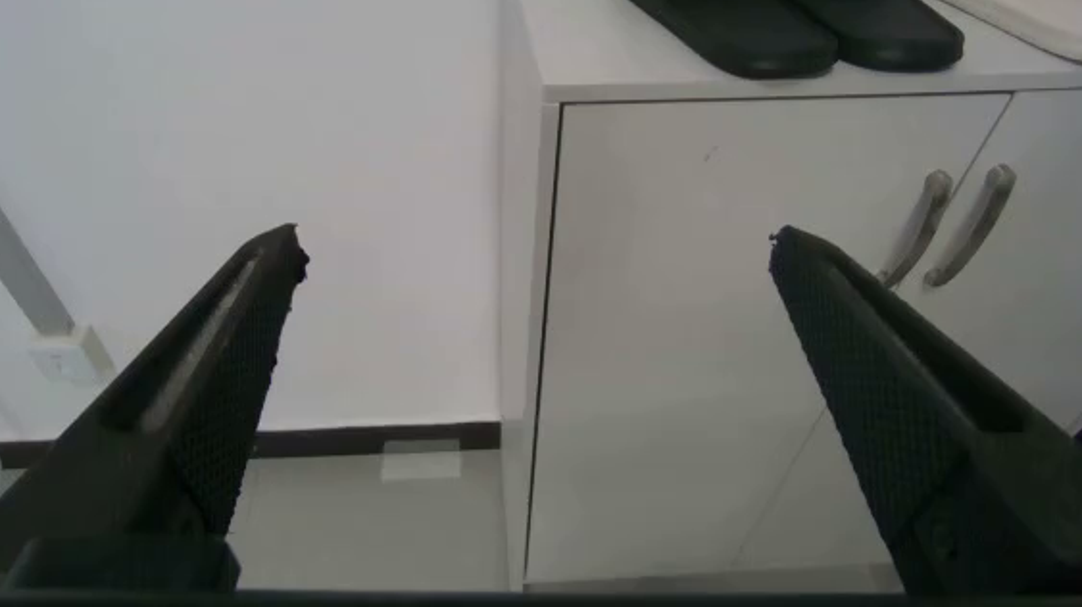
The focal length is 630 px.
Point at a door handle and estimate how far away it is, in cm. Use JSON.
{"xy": [1002, 177], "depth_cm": 34.2}
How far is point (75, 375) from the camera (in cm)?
75.3
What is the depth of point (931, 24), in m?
0.318
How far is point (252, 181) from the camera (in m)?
0.622
